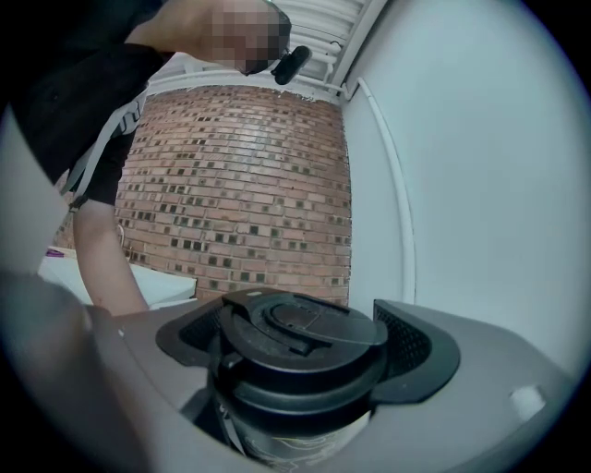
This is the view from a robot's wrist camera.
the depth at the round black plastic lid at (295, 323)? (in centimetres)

About 7.5 cm

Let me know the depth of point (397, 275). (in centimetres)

About 46.7 cm

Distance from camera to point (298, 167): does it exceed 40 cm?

Yes

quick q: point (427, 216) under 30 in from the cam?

Yes

